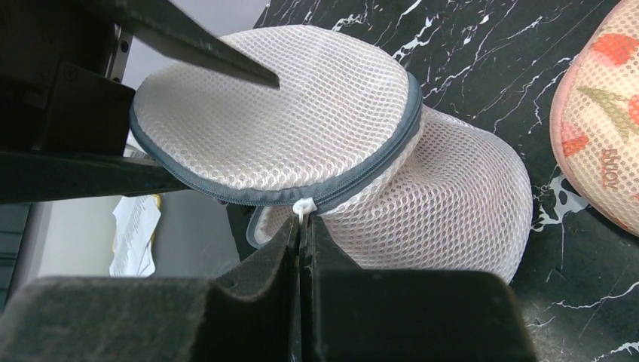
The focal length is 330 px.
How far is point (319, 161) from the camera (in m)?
0.151
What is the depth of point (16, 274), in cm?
189.6
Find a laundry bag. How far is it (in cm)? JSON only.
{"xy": [331, 147], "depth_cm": 15.7}
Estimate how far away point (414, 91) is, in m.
0.173
